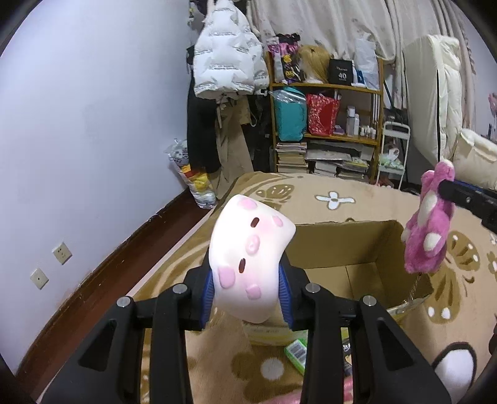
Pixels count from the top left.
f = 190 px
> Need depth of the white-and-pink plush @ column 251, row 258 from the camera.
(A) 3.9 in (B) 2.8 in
A
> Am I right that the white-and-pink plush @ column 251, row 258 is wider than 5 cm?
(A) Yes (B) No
B
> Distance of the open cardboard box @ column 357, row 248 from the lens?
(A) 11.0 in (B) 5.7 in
A
